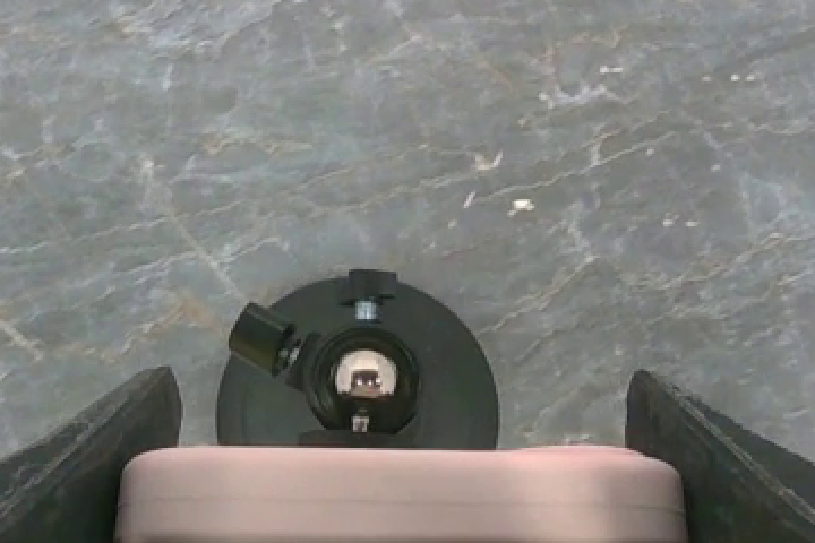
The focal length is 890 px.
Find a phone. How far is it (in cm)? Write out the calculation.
Pixel: (401, 492)
Edges: (116, 530), (687, 530)
Apparent size = 687 - 116 = 571 px
Physical size: about 7.2 cm
Depth = focal length * physical size / apparent size = 890 * 7.2 / 571 = 11.2 cm
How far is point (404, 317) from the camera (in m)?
0.357
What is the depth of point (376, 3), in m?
0.400
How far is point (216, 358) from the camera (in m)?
0.365
